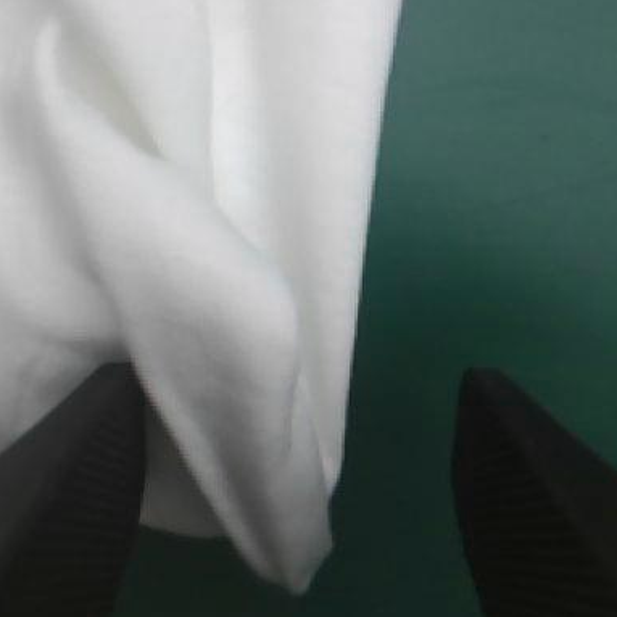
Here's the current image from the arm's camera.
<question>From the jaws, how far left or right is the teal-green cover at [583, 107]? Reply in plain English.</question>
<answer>The sideways correction needed to align the end effector with the teal-green cover at [583, 107] is 50 mm to the right.</answer>
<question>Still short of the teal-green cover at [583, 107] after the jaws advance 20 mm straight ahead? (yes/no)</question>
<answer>yes</answer>
